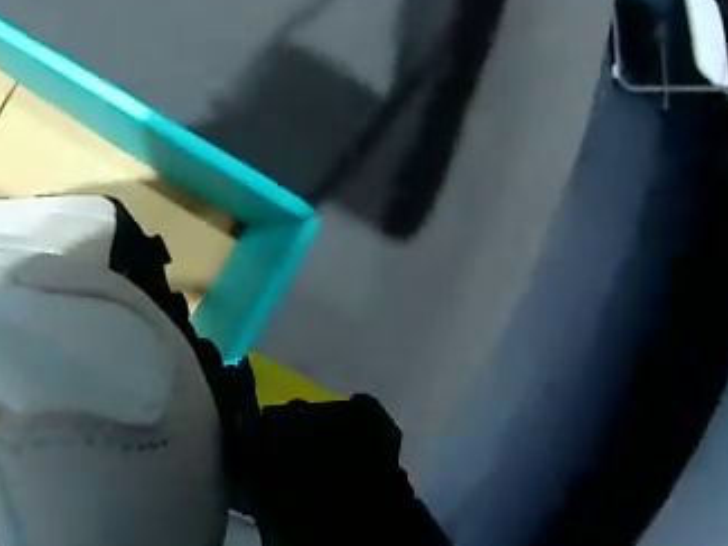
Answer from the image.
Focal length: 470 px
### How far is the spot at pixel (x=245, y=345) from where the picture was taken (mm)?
233 millimeters

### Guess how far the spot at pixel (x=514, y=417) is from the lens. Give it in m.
1.551 meters

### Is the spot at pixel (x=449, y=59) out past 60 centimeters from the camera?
No

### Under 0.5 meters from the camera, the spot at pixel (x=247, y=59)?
Yes

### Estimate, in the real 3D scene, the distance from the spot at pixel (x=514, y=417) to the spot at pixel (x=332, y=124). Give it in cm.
145.1 centimeters

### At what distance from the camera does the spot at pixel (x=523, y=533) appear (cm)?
174.1 centimeters

